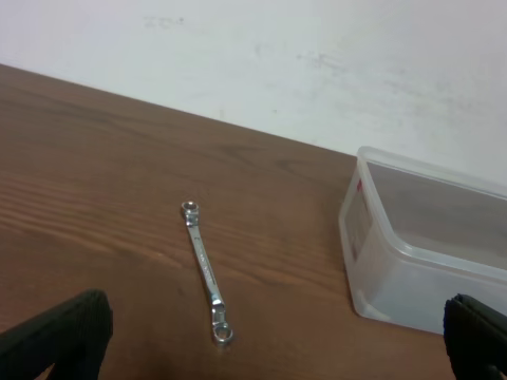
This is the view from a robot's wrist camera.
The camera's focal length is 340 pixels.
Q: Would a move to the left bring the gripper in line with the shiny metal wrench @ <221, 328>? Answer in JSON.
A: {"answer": true}
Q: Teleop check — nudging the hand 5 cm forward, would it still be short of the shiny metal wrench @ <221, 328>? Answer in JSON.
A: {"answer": true}
